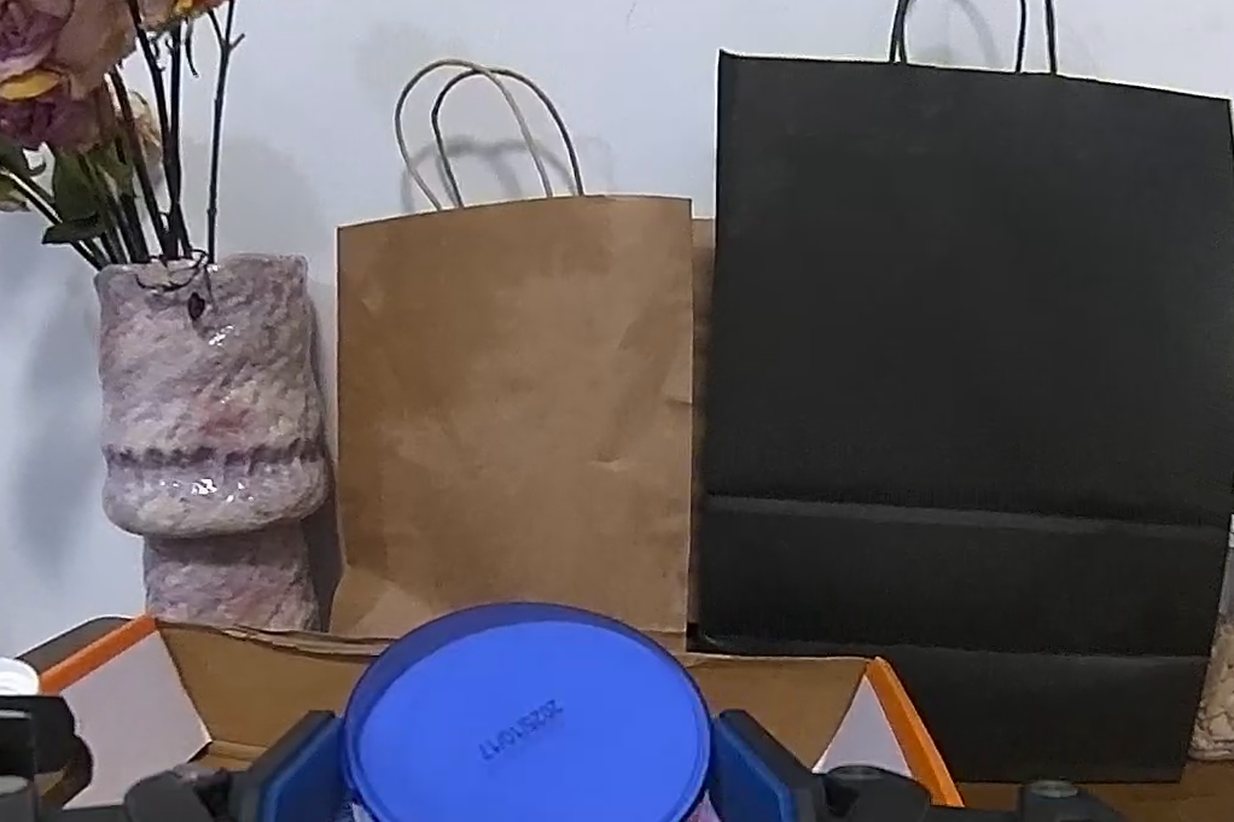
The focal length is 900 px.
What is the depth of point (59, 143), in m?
0.37
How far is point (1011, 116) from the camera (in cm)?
32.3
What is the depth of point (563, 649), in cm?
15.6
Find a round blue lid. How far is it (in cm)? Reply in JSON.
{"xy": [524, 758], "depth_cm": 13.8}
